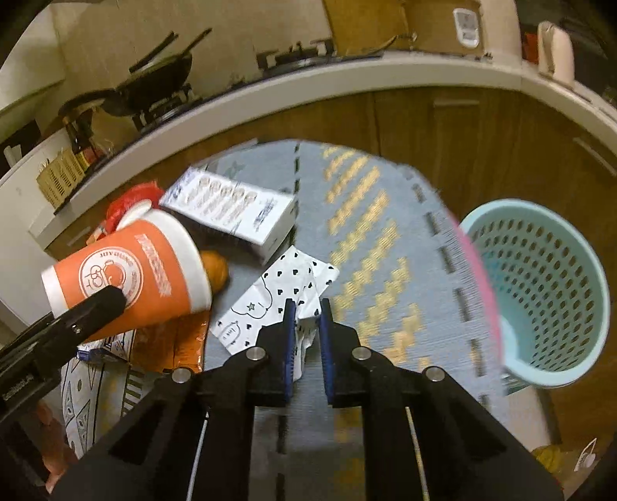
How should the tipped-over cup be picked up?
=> Grip it gently around its sides so that it doesn't get crushed.
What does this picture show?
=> A black gripper reaches over a cluttered, patterned surface in a kitchen, with a cup, a box and wrappers on it and a pale green basket with holes off to the right.
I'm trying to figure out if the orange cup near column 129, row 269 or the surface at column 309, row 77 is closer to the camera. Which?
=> the orange cup near column 129, row 269
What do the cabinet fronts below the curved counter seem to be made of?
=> Wood or wood-look panels
